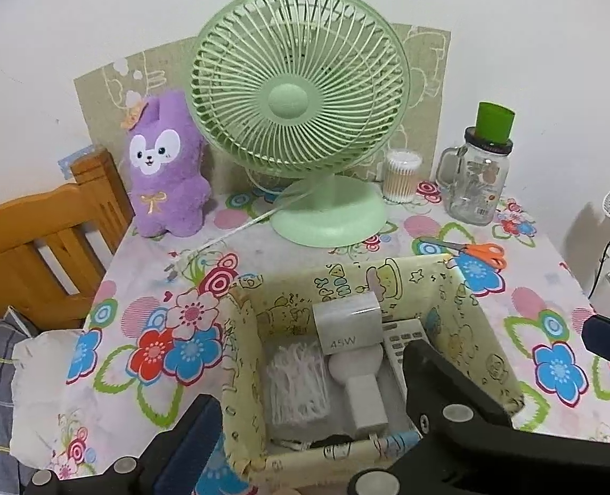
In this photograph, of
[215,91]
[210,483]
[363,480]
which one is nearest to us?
[363,480]

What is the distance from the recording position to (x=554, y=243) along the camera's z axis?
0.686 m

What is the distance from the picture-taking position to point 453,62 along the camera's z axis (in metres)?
0.434

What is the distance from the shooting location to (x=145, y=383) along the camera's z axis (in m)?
0.303

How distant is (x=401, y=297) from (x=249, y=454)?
0.641 ft

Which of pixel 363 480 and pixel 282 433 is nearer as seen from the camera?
pixel 363 480

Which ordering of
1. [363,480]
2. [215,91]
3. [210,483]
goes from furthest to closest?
[215,91]
[210,483]
[363,480]

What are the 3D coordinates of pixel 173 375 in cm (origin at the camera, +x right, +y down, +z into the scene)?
(-14.3, 12.9, 31.0)

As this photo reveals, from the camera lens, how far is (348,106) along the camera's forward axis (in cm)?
27.6

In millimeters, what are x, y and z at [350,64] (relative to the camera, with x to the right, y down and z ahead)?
(34, -159, 247)

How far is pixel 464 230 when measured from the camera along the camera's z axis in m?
0.454

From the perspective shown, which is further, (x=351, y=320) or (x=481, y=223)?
(x=481, y=223)

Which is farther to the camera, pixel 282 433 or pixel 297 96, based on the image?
pixel 297 96

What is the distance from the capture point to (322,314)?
269 mm

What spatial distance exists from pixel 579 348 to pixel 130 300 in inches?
23.13

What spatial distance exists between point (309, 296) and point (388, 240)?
8.00 inches

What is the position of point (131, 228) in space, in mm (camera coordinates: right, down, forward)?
(-313, -47, 534)

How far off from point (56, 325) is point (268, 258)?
0.719 m

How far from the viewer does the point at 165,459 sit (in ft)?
0.229

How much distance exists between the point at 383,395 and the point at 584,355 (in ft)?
0.882

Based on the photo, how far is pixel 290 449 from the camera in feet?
0.779

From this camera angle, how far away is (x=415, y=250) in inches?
16.74
